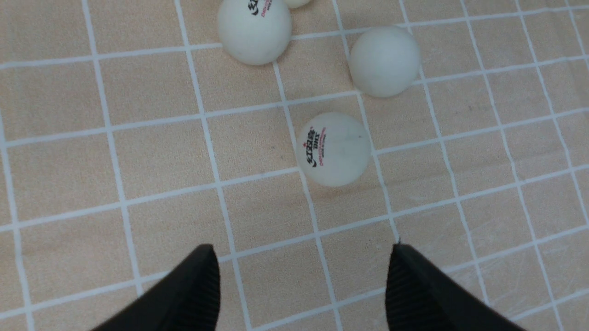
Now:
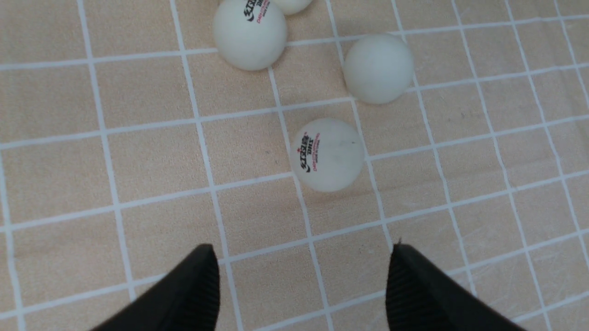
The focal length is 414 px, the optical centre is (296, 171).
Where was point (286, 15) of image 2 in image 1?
[290, 9]
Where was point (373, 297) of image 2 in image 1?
[380, 292]
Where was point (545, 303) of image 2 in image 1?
[555, 297]
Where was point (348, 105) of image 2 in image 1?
[354, 99]
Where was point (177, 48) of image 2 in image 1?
[182, 44]
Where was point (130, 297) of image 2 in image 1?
[138, 293]
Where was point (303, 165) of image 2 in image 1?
[309, 160]
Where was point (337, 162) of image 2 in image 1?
[343, 157]
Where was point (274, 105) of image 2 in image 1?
[279, 99]
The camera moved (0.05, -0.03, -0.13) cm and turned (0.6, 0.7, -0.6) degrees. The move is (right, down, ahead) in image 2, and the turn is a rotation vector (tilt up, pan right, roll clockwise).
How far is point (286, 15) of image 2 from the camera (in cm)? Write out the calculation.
In image 1: (290, 9)
Lens distortion: small
With the camera's turn undone = (290, 9) rotated by (-0.6, -0.7, 0.6) degrees = (287, 14)
Disparity in x = 287 - 286 = 1 px, too small to triangulate
Depth by eye ≈ 25.3 cm
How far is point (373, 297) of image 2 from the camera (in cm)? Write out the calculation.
In image 1: (380, 292)
Lens distortion: small
With the camera's turn undone = (380, 292) rotated by (-0.6, -0.7, 0.6) degrees = (374, 297)
Disparity in x = 374 - 373 = 1 px, too small to triangulate
Depth by eye ≈ 23.4 cm
